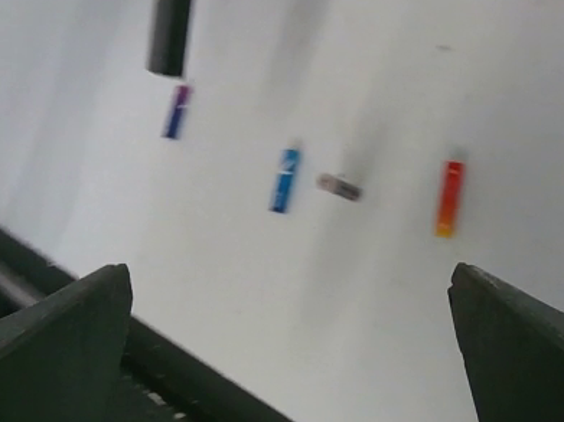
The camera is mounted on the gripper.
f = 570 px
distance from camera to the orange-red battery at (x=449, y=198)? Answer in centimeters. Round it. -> I'd say 31 cm.
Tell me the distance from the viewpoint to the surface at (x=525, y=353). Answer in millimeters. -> It's 100 mm away.
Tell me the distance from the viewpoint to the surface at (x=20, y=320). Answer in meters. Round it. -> I'd estimate 0.10 m.
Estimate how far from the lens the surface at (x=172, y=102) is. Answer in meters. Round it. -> Around 0.45 m.
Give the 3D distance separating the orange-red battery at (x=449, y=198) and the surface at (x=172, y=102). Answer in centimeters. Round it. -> Roughly 24 cm in a straight line.
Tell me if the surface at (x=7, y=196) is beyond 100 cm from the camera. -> No
